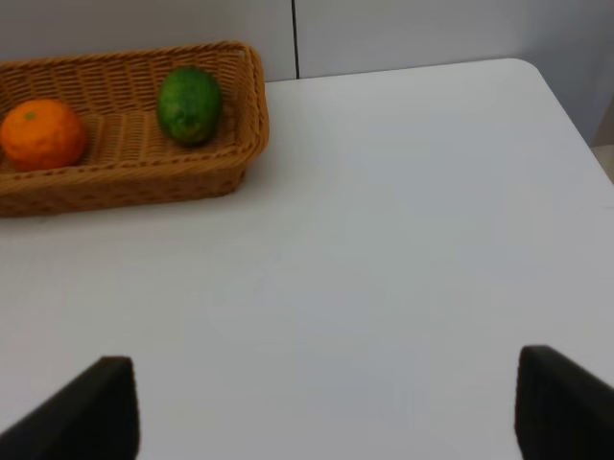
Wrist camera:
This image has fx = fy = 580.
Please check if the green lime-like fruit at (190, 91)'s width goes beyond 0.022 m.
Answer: Yep.
